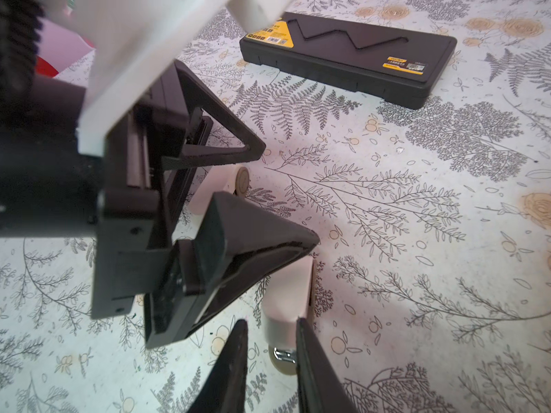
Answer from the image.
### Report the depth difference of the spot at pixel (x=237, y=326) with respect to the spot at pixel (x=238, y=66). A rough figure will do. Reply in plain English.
Close to -24 centimetres.

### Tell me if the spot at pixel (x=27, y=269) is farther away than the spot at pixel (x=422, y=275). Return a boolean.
True

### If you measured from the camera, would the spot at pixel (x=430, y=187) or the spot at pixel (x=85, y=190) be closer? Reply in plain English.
The spot at pixel (x=85, y=190) is closer to the camera.

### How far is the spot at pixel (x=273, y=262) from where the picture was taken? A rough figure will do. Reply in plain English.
Approximately 12 centimetres.

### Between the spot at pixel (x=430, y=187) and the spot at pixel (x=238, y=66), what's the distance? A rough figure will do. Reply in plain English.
About 29 centimetres.

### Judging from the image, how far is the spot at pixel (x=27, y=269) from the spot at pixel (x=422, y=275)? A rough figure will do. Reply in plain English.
About 35 centimetres, straight-line.

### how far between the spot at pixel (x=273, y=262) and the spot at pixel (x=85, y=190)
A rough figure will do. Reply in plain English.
Around 8 centimetres.

